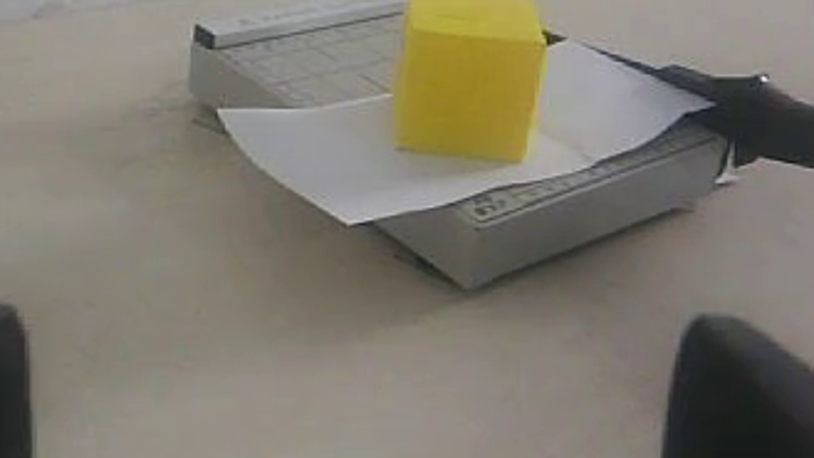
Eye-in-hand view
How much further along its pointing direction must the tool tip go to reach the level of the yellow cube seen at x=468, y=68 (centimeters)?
approximately 40.5 centimeters
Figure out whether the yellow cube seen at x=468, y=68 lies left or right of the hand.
right
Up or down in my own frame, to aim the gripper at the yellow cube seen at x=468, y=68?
down
